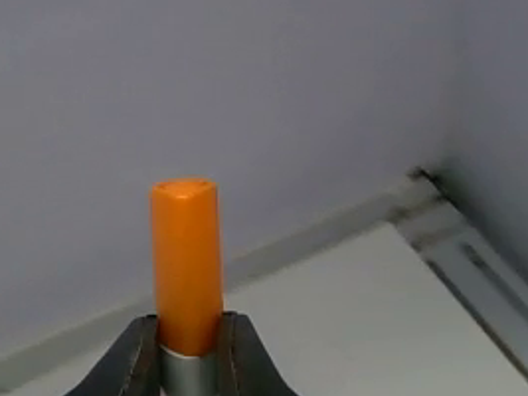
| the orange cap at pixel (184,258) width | 0.5in. |
